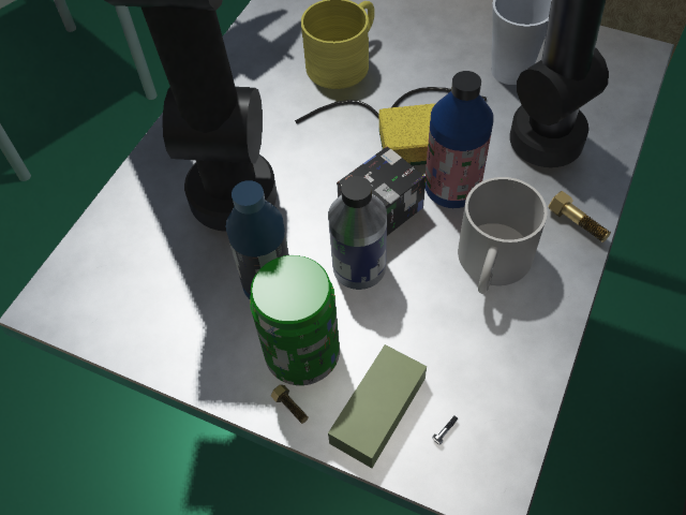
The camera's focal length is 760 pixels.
quick q: the cup at (517,38) under 65 centimeters from the cam?
no
what depth is pixel (525,61) at
No need to be exact.
97 centimeters
Which is at a greater distance from the camera, the mug at (339,56) or the jar at (296,319)?
the mug
Quick one: pixel (60,326) nearer the lens than pixel (513,495)?
no
distance from camera to the block at (377,406)? No need to be exact.
73 centimeters
i need the depth for pixel (467,232)
No need to be exact.
80 centimeters
The mug at (339,56) from the block at (377,406), distance? No need to be exact.
47 centimeters
Distance of pixel (497,20) from the lens? No need to be exact.
93 centimeters
